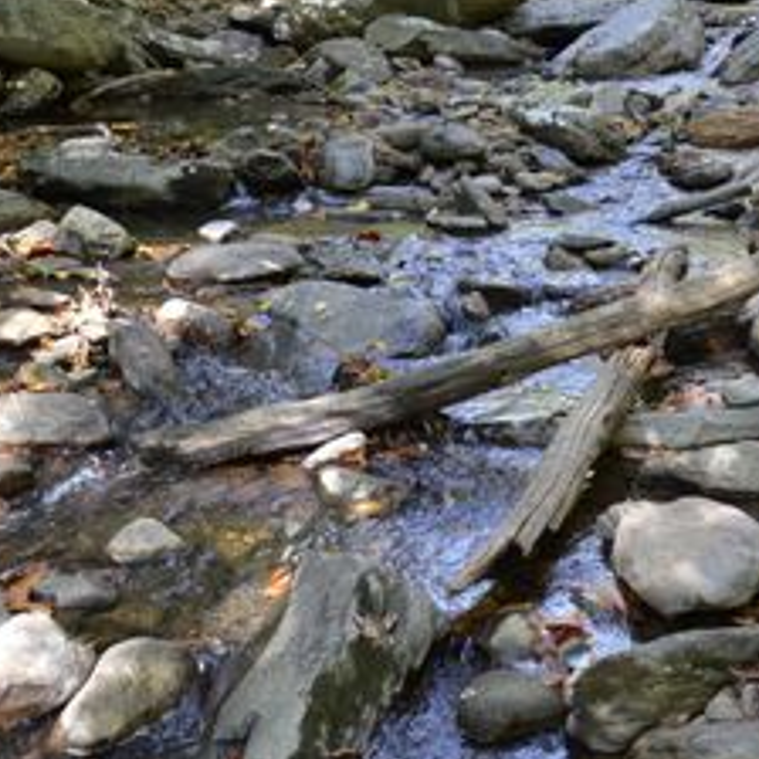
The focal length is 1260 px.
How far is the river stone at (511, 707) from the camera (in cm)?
406.6
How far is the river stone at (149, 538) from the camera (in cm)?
533.2
